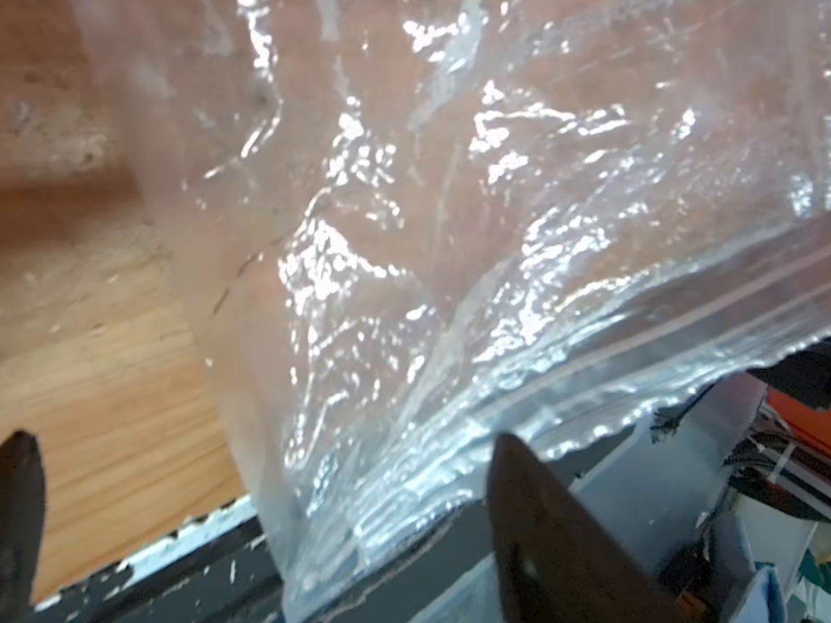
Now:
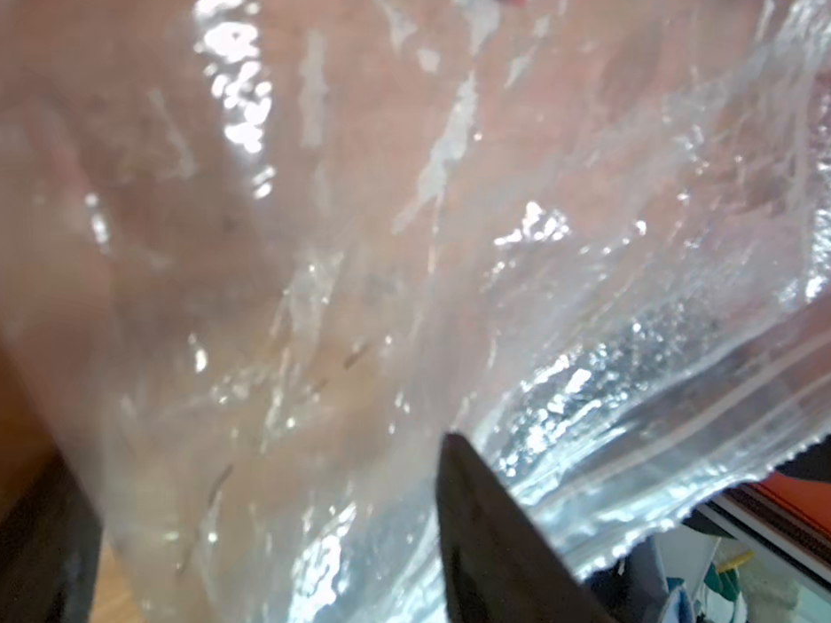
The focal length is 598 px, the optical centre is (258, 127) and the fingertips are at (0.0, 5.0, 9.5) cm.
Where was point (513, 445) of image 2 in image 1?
[512, 314]
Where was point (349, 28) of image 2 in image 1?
out of view
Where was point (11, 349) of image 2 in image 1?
[101, 170]
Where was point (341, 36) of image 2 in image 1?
out of view
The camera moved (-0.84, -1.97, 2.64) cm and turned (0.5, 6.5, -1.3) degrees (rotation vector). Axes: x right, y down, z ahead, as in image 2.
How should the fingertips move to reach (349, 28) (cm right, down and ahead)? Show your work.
Match in image 1: out of view, so can't triangulate
Depth ≈ 8.3 cm
Right of the camera = (x − centre x) × depth ÷ focal length = (349 − 258) × 8.3 ÷ 598 = 1.3 cm
Down from the camera = (y − centre y) × depth ÷ focal length = (28 − 127) × 8.3 ÷ 598 = -1.4 cm
From the fingertips = (right, down, depth) − fingertips = (1.3, -1.4, 8.3) − (0.0, 5.0, 9.5) = (1.3, -6.4, -1.2) cm
Between the fingers? no
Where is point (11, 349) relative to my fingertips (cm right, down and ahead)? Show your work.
Match in image 1: (101, 170)
Lens distortion: small
Without the rotation = (101, 170) rotated by (-0.5, -6.5, 1.3) degrees = (25, 172)
Shift in y = 172 − 349 = -177 px
Pixels from centre = 172 − 127 = 45 px
Depth = (focal length × move down − pixels from centre × move ahead) ÷ shift = (598 × (-1.97) − 45 × 2.64) ÷ (-177) = (-1178.06 − 118.8) ÷ (-177) = -1296.86 ÷ (-177) = 7.3 cm
Right of the camera = (x − centre x) × depth ÷ focal length = (11 − 258) × 7.3 ÷ 598 = -3.0 cm
Down from the camera = (y − centre y) × depth ÷ focal length = (349 − 127) × 7.3 ÷ 598 = 2.7 cm
From the fingertips = (right, down, depth) − fingertips = (-3.0, 2.7, 7.3) − (0.0, 5.0, 9.5) = (-3.0, -2.3, -2.2) cm
Between the fingers? no
